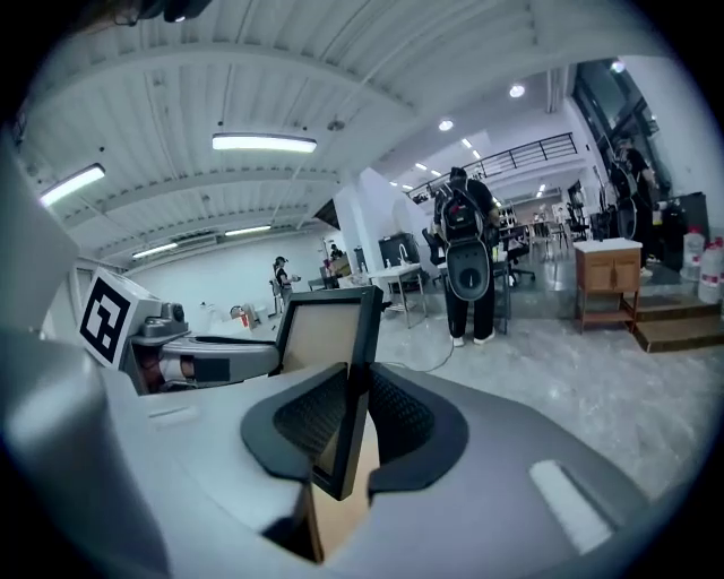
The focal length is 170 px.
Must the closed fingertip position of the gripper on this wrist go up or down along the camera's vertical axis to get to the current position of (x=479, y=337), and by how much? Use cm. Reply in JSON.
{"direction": "down", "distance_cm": 47.3}

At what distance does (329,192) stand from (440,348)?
369.9cm

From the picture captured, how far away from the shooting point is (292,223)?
5027 mm

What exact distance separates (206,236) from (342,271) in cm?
388.2

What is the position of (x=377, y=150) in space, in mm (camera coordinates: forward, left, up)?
(2297, -259, 2120)

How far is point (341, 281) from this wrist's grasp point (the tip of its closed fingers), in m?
3.148

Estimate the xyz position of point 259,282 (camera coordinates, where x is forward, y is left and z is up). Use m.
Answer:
(4.960, 3.216, 0.075)

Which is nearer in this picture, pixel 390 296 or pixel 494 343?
pixel 494 343

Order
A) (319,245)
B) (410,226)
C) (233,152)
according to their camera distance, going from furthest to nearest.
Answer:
(319,245), (410,226), (233,152)

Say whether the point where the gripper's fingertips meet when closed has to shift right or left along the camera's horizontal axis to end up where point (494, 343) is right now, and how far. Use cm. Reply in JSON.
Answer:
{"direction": "right", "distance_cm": 131.6}

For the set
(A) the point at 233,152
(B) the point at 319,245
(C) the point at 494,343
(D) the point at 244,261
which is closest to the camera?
(C) the point at 494,343

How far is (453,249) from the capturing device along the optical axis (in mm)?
1272

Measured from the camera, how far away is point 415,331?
6.907 feet

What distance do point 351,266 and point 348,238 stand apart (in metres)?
0.653

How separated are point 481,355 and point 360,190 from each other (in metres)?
3.093

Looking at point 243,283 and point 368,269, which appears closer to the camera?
point 368,269

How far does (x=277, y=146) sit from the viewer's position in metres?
1.530

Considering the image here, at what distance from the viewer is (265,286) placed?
5065mm

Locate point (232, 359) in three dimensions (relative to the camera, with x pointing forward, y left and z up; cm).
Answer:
(11.4, 10.5, -6.1)

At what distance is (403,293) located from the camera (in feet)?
7.198

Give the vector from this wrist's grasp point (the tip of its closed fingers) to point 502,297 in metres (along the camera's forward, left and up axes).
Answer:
(1.565, -1.681, -0.106)

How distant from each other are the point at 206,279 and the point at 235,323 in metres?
3.019

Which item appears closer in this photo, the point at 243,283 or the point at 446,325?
the point at 446,325

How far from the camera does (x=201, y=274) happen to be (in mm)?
3986

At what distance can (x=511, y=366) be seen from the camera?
3.324ft

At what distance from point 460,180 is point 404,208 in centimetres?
266.5

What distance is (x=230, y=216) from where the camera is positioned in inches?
132.89
